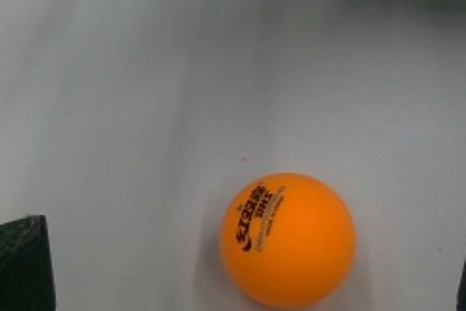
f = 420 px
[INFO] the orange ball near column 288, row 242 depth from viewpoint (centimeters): 11
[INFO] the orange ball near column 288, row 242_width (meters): 0.04
